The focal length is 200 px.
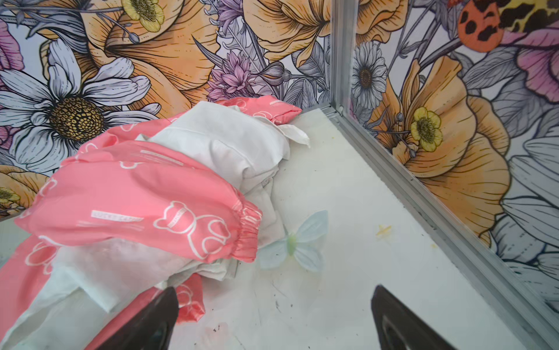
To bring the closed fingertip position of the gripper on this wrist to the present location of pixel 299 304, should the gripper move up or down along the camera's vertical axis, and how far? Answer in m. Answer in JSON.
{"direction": "down", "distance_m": 0.078}

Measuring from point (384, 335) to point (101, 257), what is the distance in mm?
205

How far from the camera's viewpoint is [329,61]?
0.453 meters

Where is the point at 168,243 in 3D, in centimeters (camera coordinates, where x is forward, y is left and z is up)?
(15.7, 8.5, -4.4)

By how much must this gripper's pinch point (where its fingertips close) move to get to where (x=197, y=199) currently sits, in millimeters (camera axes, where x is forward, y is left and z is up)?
(91, 71, 38)

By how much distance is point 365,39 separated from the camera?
36.9 centimetres

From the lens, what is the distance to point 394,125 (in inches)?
14.25

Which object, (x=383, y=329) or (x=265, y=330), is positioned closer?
(x=383, y=329)

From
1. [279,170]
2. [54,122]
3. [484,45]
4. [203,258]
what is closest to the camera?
[203,258]

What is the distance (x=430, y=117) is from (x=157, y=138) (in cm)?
37.3

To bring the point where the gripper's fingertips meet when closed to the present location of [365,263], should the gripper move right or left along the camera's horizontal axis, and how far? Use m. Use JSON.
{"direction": "right", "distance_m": 0.112}

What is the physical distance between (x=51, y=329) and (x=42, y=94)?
1.422 feet

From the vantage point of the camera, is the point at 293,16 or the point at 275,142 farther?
the point at 293,16

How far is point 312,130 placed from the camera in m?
0.419

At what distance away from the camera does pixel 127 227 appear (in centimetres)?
15.2

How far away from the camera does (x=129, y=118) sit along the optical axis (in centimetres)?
42.1

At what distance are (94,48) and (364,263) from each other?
1.740 feet

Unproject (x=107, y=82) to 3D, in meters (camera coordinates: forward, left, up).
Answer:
(0.373, 0.316, 0.182)

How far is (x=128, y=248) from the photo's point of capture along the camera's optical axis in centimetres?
17.2

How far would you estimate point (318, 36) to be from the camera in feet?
1.358

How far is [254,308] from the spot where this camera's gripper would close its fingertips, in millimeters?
165

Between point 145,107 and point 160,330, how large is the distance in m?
0.458

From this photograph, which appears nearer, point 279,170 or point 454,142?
point 454,142

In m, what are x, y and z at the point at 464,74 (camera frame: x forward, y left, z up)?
(0.228, -0.222, 0.121)

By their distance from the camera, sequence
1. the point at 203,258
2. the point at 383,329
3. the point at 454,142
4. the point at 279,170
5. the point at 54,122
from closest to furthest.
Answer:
the point at 383,329 < the point at 203,258 < the point at 454,142 < the point at 279,170 < the point at 54,122

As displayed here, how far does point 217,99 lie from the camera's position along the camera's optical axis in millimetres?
444

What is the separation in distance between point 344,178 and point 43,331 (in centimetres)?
34.8
